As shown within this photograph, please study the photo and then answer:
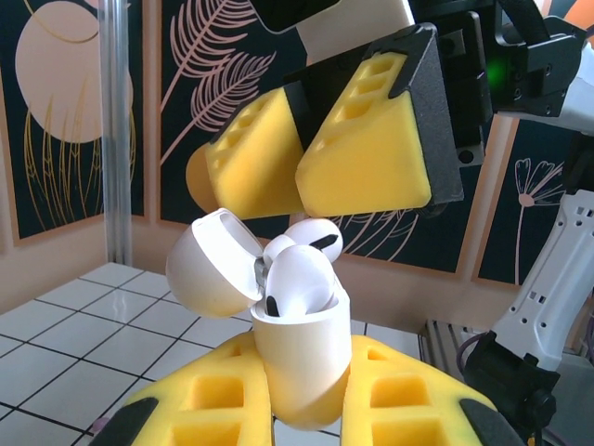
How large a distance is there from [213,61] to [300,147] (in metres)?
0.67

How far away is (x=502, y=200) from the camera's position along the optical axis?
2.224ft

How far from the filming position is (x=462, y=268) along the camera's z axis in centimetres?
72.6

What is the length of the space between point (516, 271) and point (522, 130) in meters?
0.27

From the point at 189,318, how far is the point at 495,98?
0.60m

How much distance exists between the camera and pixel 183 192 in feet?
2.72

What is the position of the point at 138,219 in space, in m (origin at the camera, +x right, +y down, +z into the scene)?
(-0.372, -0.013, 0.871)

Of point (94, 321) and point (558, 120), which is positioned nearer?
point (558, 120)

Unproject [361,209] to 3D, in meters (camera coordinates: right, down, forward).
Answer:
(0.019, -0.005, 0.107)

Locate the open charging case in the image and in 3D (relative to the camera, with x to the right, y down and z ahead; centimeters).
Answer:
[302, 363], at (0.1, 2.7, 7.1)

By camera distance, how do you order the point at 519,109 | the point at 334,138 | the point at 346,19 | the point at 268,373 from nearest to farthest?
the point at 268,373
the point at 334,138
the point at 346,19
the point at 519,109

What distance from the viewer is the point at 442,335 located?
71.2 centimetres

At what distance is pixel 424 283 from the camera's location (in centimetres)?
75.1

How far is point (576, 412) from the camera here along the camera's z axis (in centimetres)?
55.5

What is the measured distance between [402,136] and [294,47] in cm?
67.3

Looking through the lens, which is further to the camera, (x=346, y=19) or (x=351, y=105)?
(x=346, y=19)

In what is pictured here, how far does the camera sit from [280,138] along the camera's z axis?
0.486 ft

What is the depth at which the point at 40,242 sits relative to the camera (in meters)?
0.69
